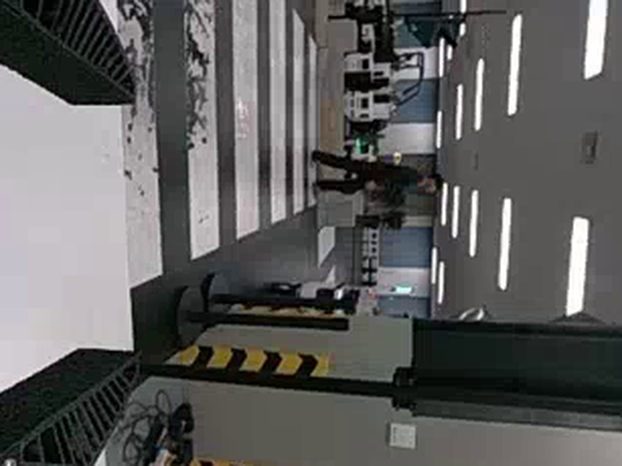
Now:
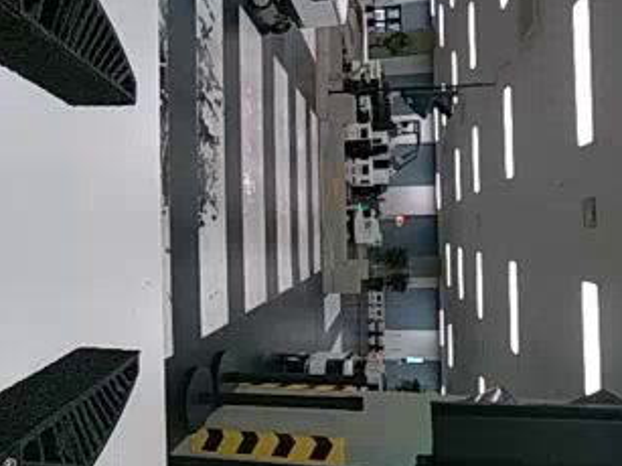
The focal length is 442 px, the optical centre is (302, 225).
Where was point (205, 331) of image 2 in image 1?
[195, 254]
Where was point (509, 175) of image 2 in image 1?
[512, 110]
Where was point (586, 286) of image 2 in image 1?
[577, 222]
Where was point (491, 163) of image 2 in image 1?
[494, 98]
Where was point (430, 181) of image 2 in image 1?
[431, 118]
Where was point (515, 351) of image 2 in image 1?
[502, 286]
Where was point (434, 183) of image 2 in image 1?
[435, 121]
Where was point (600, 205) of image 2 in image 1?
[601, 141]
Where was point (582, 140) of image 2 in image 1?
[589, 72]
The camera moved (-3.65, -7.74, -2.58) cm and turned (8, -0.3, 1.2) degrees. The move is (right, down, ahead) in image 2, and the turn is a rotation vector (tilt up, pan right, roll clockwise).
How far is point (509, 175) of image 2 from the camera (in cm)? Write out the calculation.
In image 1: (512, 110)
Lens distortion: small
Without the rotation = (512, 110) rotated by (-8, 0.3, -1.2) degrees = (507, 170)
Shift in y = 170 − 175 = -5 px, too small to triangulate
Depth by eye ≈ 602.3 cm
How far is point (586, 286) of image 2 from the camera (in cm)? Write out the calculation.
In image 1: (577, 222)
Lens distortion: small
Without the rotation = (577, 222) rotated by (-8, 0.3, -1.2) degrees = (583, 278)
Shift in y = 278 − 286 = -8 px, too small to triangulate
Depth by eye ≈ 368.2 cm
